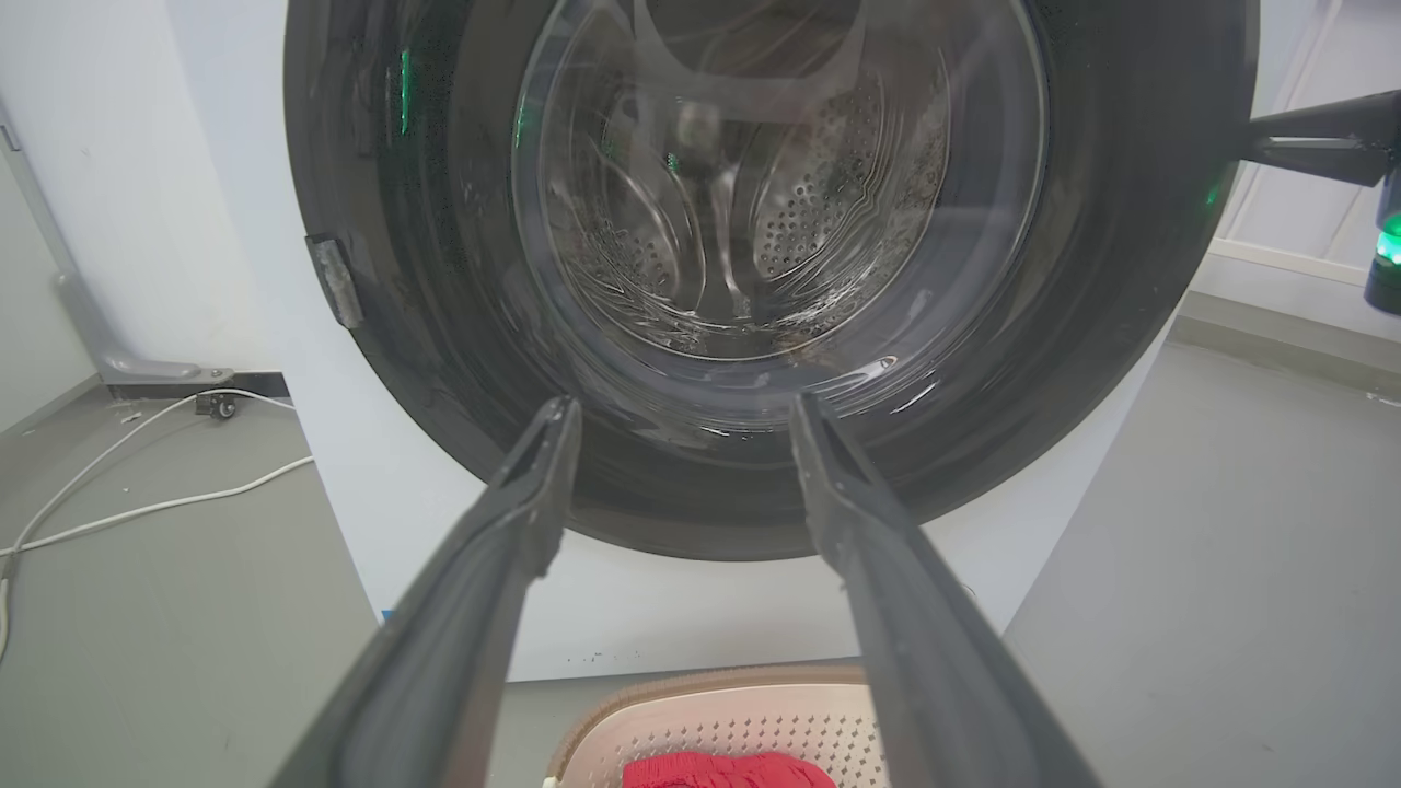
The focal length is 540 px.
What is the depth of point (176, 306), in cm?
88.1
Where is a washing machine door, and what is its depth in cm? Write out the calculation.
Pixel: (437, 328)
Edges: (319, 281), (1189, 281)
Span in pixels = 1189 - 319 = 870 px
Physical span ≈ 49.2 cm
Depth = focal length · physical span / span in pixels = 540 · 49.2 / 870 = 30.5 cm
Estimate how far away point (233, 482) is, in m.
0.80
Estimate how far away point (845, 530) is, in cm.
6.9
